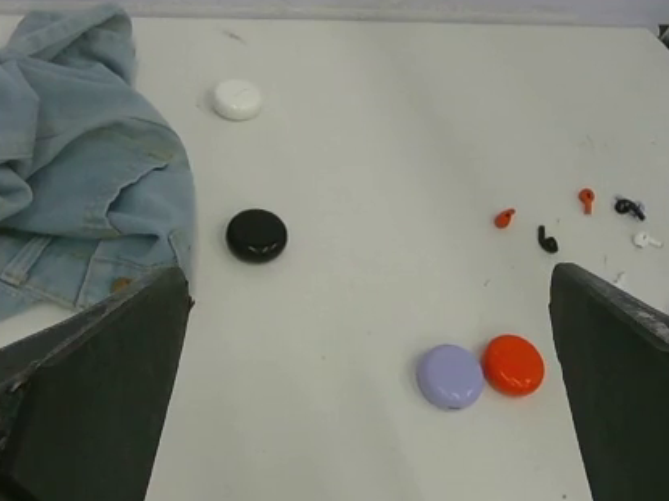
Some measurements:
the red disc forward separation from the jaw tips along the gripper's axis: 4.9 inches.
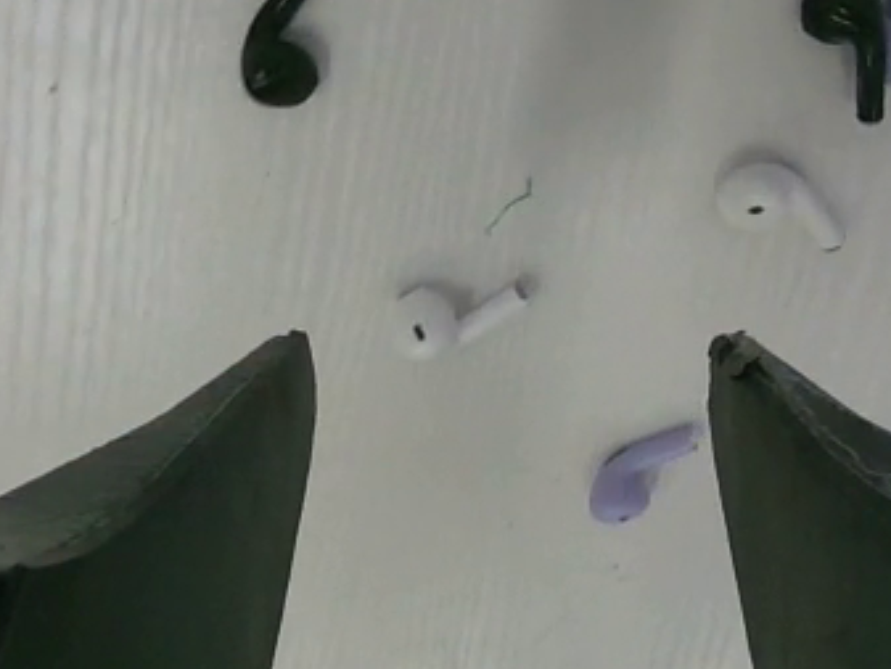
the white earbud at <762, 194> forward separation from the jaw tips along the gripper's axis: 3.0 inches.
